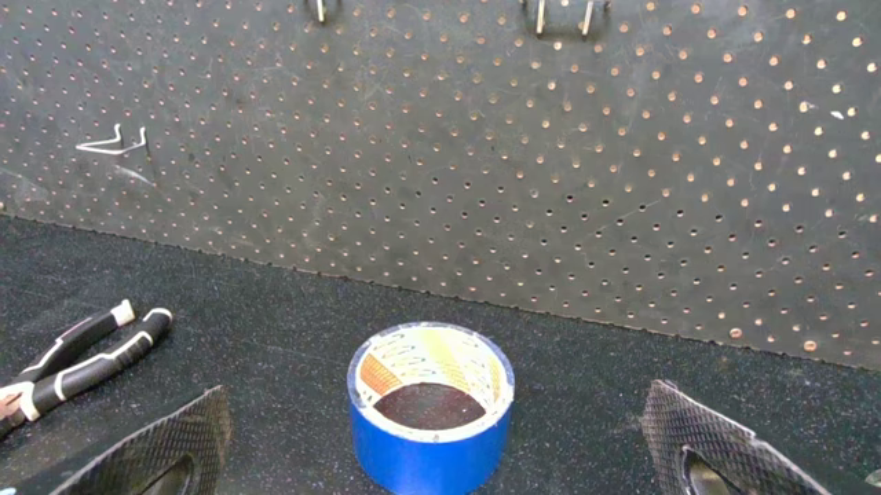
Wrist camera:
Query: What horizontal direction, left or right, takes the pliers at (47, 382) to the blue tape roll at (420, 461) in this picture?
A: left B: right
Result: B
Query: Is 3.9 inches forward too short, in the sense that the gripper's fingertips would stop short of the blue tape roll at (420, 461)?
A: Yes B: No
Result: B
Query: do the fingertips undershoot the pliers at (47, 382) when the gripper goes 2.3 inches forward?
A: No B: Yes
Result: B
